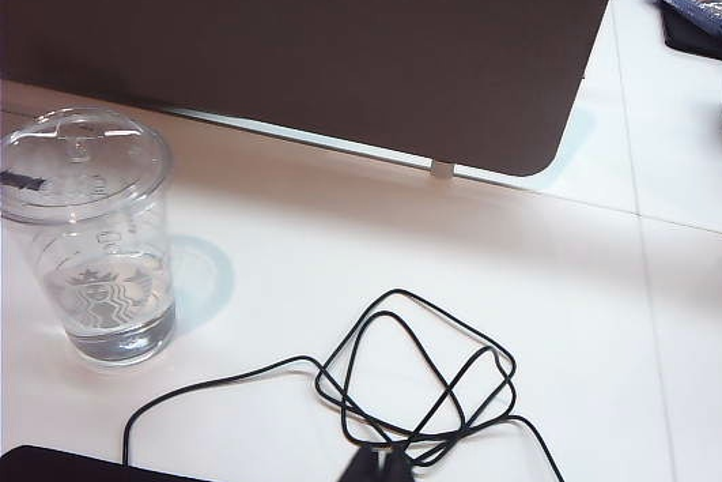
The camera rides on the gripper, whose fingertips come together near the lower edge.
Query: I want to know the distance between the gripper fingertips and the siren logo at column 104, row 302. Report lengths in meters.
Result: 0.325 m
